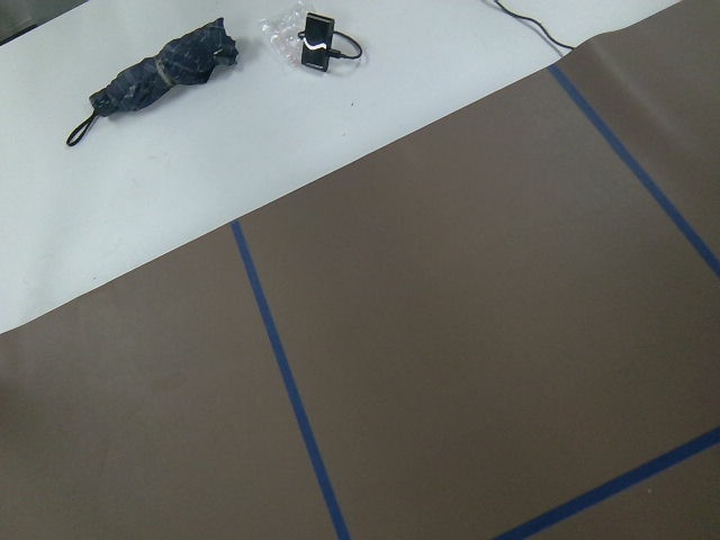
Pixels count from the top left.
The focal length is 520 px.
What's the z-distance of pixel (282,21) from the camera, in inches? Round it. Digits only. 34
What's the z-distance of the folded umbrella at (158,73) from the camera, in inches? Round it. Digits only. 32
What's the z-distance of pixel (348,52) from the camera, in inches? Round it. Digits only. 32
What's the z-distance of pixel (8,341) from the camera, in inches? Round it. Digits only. 23
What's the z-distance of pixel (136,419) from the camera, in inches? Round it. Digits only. 21
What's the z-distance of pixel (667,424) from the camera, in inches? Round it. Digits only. 17
